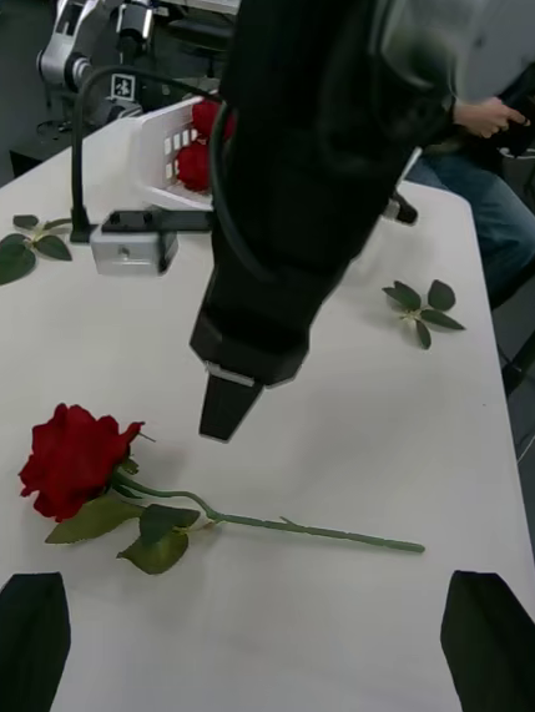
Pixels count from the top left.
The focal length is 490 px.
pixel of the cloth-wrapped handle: Cloth-wrapped handle not found.
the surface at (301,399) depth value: 0.493m.
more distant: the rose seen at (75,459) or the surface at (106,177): The surface at (106,177).
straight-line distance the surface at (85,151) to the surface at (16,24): 4.758m.
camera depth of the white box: 0.744m.
